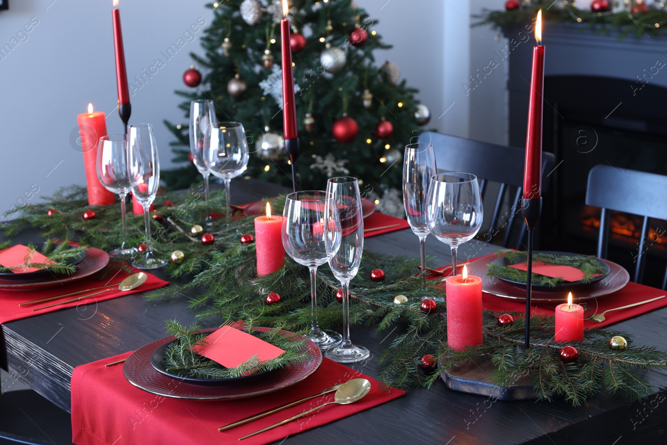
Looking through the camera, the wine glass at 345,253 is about 1.33 m away.
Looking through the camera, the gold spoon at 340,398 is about 1.28 m away.
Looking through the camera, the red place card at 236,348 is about 1.35 m away.
